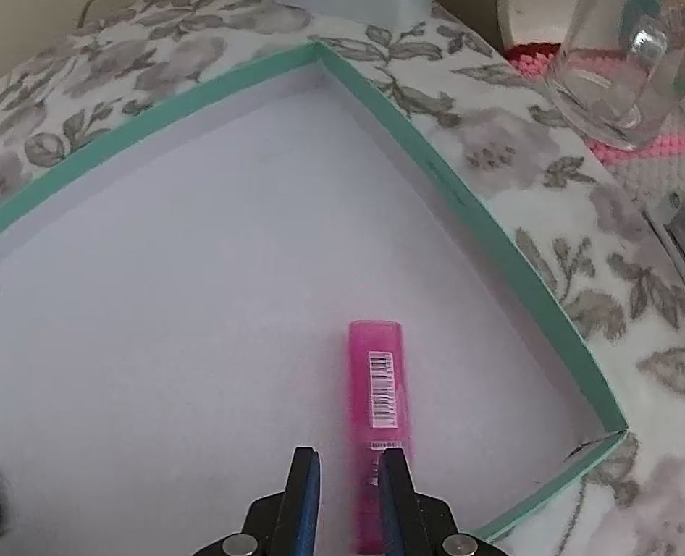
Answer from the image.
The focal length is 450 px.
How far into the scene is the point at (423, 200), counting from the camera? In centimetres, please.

Looks like 19.3 centimetres.

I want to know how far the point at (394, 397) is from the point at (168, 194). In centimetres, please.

Looks like 14.8 centimetres.

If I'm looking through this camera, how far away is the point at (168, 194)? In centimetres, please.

Around 20.9 centimetres.

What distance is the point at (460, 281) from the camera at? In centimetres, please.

That's 17.4 centimetres.

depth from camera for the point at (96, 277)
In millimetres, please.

191 millimetres.

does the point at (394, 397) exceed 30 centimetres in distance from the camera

no

